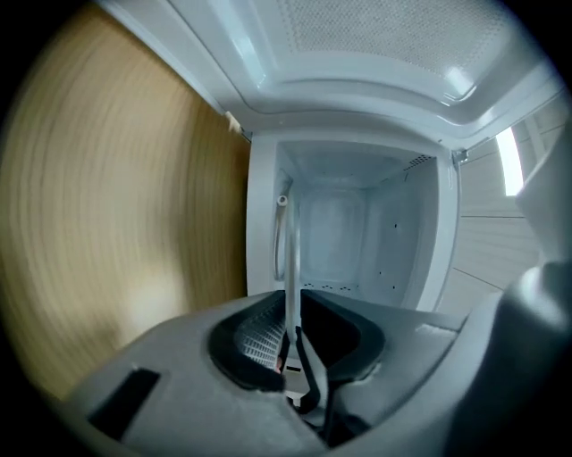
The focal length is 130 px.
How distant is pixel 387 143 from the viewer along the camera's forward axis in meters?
0.096

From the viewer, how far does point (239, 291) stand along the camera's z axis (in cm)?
15.7

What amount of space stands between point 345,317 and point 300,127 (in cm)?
14.5

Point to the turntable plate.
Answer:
(290, 260)

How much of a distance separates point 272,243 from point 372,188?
0.930 ft

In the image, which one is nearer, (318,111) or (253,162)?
(318,111)

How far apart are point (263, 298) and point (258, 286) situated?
48mm

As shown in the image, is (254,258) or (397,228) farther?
(397,228)

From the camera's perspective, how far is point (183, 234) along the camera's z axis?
3.28 inches

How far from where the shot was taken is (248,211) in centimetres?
13.0

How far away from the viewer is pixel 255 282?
137mm

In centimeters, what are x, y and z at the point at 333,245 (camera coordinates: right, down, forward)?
(12.3, 5.1, 35.9)

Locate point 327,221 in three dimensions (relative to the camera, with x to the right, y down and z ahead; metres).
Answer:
(0.104, -0.013, 0.355)

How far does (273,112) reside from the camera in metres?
0.083

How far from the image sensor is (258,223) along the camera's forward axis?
0.130 metres

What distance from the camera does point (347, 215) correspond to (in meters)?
0.342

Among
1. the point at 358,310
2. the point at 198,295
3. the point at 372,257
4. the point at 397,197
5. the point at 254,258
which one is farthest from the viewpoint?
the point at 372,257
